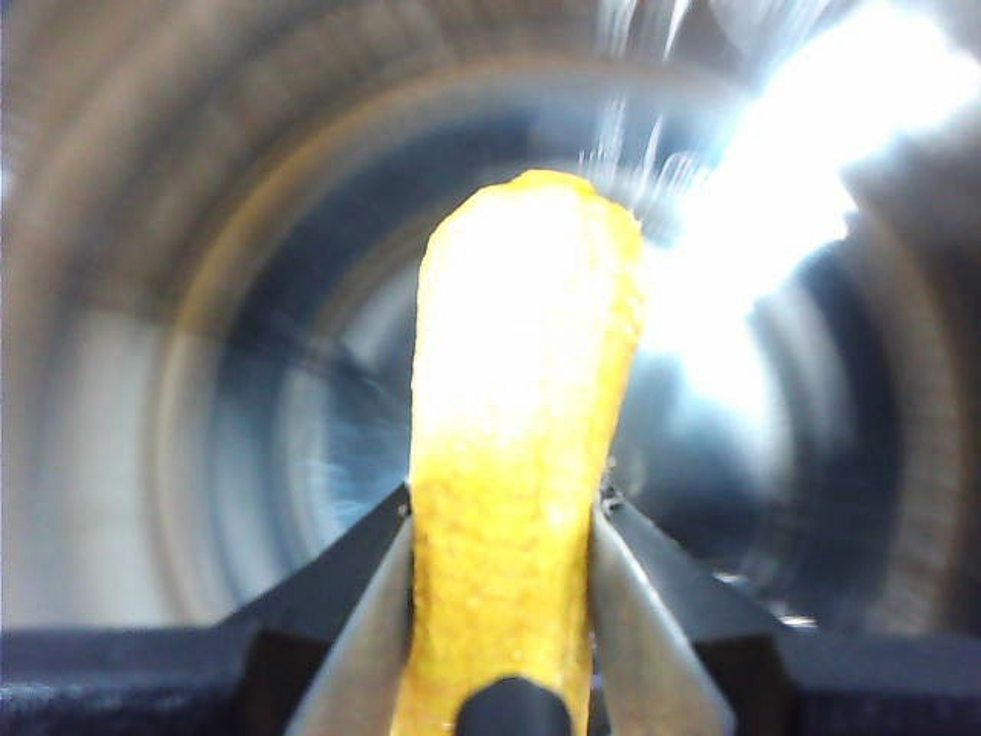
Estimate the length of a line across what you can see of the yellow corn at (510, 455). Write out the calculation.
True size: about 3.2 cm
Endpoints: (411, 449), (604, 462)
Size in pixels = sqrt((604 - 411)^2 + (462 - 449)^2) = 193 px
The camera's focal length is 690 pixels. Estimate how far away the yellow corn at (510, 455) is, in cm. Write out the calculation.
Depth = focal length * true size / size in pixels = 690 * 3.2 / 193 = 11.4 cm
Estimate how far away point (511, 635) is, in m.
0.106
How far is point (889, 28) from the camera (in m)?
0.138
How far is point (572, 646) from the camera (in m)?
0.111
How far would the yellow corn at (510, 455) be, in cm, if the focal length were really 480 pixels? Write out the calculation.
Depth = focal length * true size / size in pixels = 480 * 3.2 / 193 = 8.0 cm
